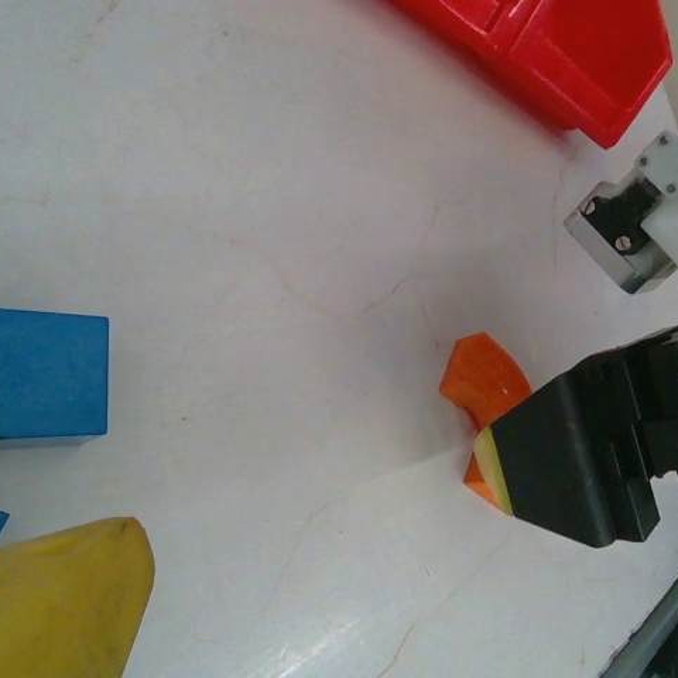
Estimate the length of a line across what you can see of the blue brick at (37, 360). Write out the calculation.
True size ≈ 3.1 cm
Edge pixels: (37, 311), (37, 438)
Apparent size = 438 - 311 = 127 px
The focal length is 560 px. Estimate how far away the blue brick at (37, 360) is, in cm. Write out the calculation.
Depth = focal length * true size / apparent size = 560 * 3.1 / 127 = 13.7 cm
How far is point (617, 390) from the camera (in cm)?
18.1
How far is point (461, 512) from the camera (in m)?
0.256
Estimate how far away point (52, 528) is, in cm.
15.5
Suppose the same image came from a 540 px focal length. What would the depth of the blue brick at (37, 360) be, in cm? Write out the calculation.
Depth = focal length * true size / apparent size = 540 * 3.1 / 127 = 13.2 cm
